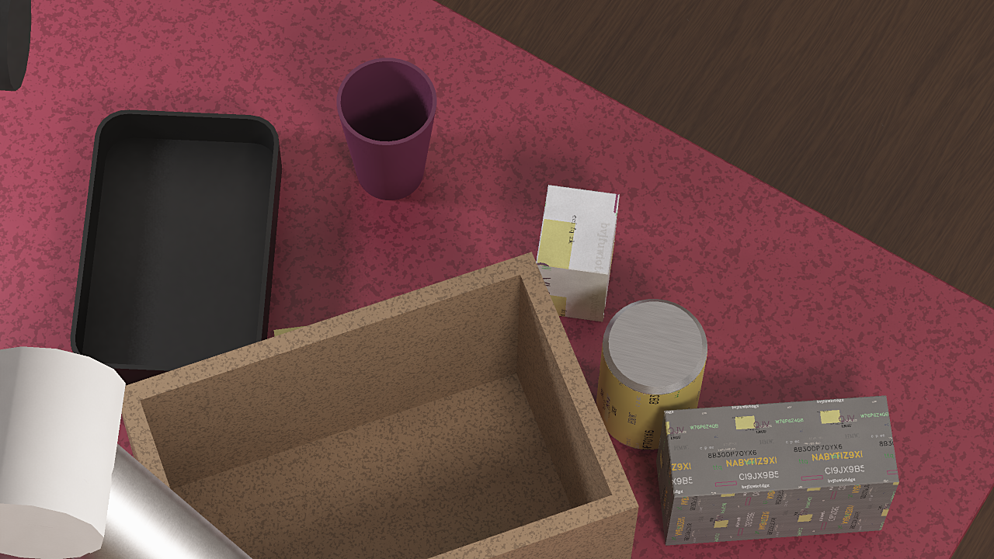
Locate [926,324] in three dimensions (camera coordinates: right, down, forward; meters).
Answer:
(0.322, 0.034, 2.094)

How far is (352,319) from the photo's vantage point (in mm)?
1904

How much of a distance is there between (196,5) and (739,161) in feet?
3.180

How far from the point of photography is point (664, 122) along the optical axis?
120.27 inches

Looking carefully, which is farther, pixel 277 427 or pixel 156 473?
pixel 277 427

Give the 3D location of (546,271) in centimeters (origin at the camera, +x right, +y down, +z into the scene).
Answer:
(3.6, -0.6, 202.9)

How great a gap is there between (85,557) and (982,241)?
1891 millimetres

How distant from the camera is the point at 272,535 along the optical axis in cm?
201.3

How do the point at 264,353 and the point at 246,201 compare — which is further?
the point at 246,201

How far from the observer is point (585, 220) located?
203.7 centimetres

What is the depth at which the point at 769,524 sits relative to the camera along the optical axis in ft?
6.535

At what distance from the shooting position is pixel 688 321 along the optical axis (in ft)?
6.470

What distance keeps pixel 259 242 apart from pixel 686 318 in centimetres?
34.9

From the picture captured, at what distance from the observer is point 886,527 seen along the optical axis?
2.023m

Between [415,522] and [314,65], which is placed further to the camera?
[314,65]

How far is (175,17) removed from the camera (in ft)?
7.232

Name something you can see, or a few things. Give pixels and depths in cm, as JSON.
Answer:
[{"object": "box", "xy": [776, 470], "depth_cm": 193.8}, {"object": "can", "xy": [649, 369], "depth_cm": 195.5}]

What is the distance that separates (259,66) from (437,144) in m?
0.156
